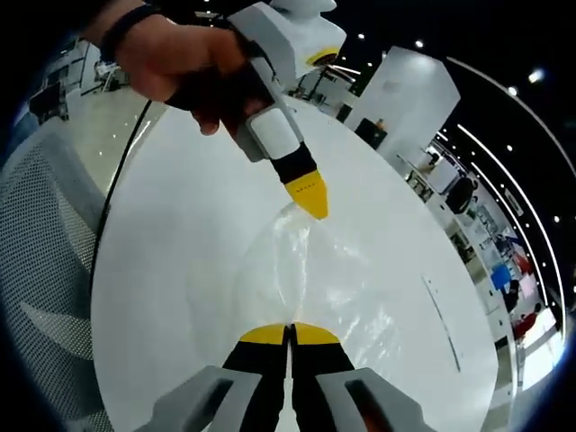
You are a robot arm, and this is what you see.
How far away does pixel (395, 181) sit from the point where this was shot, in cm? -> 79.9
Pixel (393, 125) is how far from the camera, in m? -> 1.928
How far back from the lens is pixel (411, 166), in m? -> 1.931
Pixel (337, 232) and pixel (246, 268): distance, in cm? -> 18.2
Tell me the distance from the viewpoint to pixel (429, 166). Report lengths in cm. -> 182.4
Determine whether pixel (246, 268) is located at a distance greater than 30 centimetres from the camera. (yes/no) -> no
